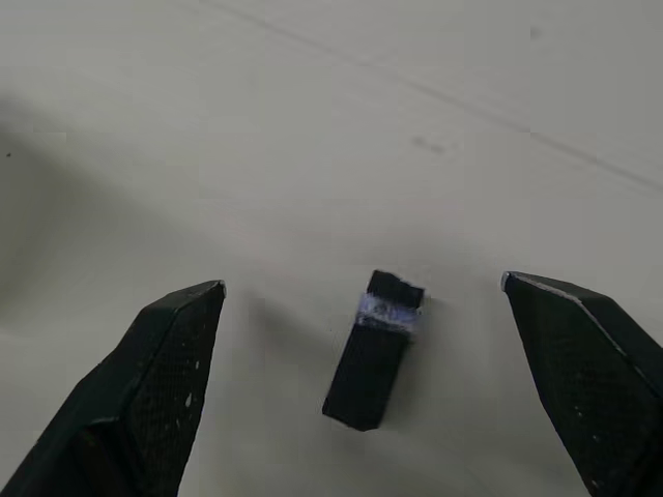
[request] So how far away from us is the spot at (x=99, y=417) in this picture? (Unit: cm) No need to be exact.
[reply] Roughly 6 cm.
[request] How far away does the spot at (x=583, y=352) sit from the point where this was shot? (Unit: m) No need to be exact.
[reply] 0.07 m, roughly.
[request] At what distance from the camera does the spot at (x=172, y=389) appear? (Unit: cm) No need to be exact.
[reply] Estimated at 7 cm.
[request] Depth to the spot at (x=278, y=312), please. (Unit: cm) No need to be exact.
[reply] Around 11 cm.
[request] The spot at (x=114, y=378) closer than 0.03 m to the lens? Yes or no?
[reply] no
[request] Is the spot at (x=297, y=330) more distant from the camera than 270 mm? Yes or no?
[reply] no
